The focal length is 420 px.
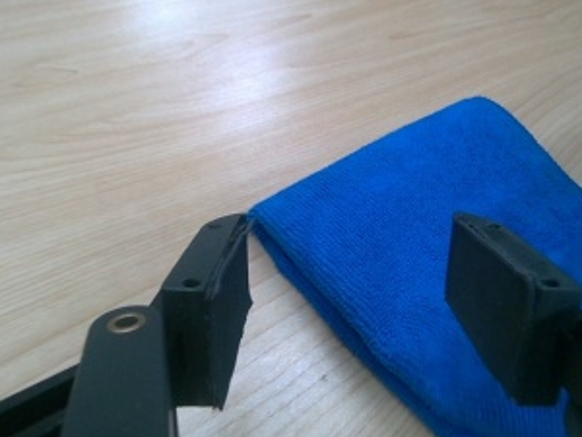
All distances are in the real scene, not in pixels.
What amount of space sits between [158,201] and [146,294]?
0.05 meters

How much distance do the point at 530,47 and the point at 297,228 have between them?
0.929 ft

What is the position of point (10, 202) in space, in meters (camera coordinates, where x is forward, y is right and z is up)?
(0.183, -0.120, 0.007)

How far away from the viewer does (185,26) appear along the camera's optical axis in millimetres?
290

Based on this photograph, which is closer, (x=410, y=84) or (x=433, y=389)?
(x=433, y=389)

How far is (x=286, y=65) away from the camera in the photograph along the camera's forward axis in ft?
0.89

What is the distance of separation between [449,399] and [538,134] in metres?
0.19

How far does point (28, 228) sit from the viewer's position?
17.6 centimetres

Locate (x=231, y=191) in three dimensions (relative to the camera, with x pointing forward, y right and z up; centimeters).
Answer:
(20.0, -2.8, 1.3)

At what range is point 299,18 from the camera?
31.4 centimetres

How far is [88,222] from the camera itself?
0.594 ft

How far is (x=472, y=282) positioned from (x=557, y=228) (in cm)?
12.6

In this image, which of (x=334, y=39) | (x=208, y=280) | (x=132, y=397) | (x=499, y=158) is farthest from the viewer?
(x=334, y=39)

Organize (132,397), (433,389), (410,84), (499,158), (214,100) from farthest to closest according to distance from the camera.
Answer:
1. (410,84)
2. (214,100)
3. (499,158)
4. (433,389)
5. (132,397)

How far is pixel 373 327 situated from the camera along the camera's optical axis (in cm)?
14.5

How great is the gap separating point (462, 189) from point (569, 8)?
32.4 centimetres

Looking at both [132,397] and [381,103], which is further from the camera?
[381,103]

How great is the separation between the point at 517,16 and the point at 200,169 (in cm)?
32.5

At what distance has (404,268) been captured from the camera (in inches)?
6.29

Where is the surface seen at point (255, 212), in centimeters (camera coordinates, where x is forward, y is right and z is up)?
(17.1, -1.4, 0.2)

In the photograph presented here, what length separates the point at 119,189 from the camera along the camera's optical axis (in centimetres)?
19.4

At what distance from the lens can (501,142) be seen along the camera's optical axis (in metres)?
0.21

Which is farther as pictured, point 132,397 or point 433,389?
point 433,389
